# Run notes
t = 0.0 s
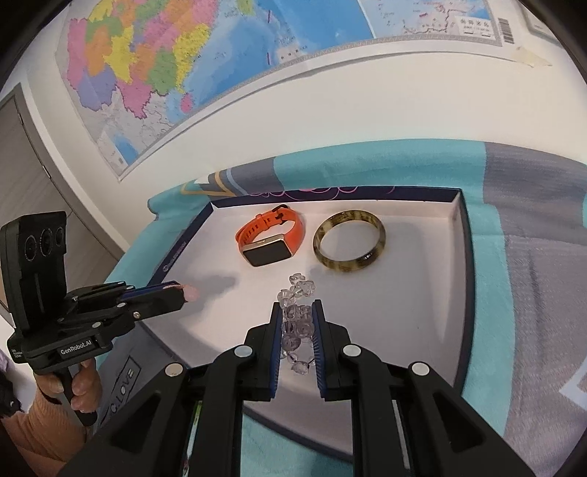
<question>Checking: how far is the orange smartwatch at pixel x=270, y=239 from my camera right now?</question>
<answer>~19.3 centimetres</answer>
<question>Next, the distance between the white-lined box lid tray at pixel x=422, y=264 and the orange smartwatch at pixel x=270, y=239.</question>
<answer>~12.6 centimetres</answer>
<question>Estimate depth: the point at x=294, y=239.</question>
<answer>~20.1 centimetres</answer>
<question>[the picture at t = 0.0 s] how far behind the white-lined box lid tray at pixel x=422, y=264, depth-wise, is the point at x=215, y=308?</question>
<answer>~5.2 centimetres</answer>
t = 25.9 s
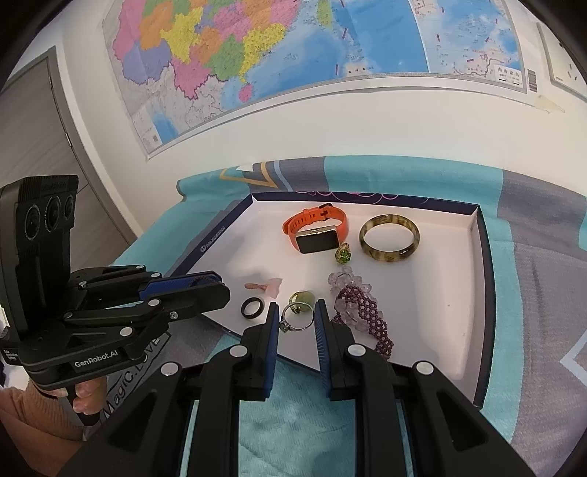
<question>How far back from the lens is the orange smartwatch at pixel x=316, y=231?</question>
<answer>~21.6 centimetres</answer>
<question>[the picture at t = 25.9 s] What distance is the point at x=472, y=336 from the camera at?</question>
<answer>~11.7 centimetres</answer>
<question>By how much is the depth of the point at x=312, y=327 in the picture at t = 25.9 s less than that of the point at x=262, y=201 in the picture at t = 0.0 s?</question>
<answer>8.0 centimetres</answer>
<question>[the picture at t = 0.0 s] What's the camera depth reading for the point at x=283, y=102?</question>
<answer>~22.2 centimetres</answer>
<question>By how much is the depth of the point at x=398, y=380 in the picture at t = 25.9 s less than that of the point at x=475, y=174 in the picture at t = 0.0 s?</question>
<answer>10.0 centimetres</answer>
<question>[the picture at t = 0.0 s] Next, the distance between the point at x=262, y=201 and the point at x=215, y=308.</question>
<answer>~12.9 centimetres</answer>
